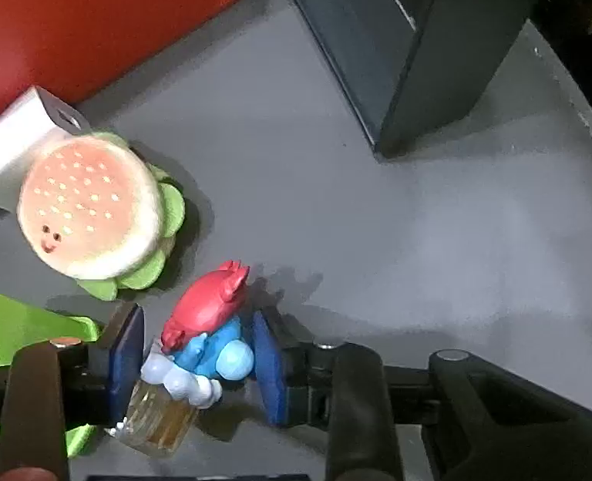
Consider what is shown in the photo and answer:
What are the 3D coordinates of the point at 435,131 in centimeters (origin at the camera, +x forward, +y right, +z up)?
(17.4, 4.5, 3.3)

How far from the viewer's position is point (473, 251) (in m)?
0.166

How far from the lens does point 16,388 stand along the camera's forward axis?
0.249 ft

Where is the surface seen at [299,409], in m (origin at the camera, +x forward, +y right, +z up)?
(0.103, 0.001, -0.031)

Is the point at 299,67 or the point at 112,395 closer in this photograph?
the point at 112,395

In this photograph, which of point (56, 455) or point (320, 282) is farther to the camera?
point (320, 282)

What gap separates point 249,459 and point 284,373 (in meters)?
0.085

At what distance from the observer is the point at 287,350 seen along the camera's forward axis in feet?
0.353

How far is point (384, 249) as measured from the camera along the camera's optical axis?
0.174 metres

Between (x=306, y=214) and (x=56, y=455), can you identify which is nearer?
(x=56, y=455)

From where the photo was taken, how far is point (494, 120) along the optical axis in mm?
169

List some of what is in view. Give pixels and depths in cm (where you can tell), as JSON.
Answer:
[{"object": "red hat", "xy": [210, 327], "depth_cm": 14.0}, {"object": "small amber glass bottle", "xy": [160, 415]}]

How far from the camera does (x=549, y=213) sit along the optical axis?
161mm

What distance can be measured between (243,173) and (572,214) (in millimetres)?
108

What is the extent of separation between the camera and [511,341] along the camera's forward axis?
0.158m

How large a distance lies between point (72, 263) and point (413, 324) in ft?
0.335

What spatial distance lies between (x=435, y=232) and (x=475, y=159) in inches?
1.02

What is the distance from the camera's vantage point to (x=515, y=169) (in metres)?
0.166
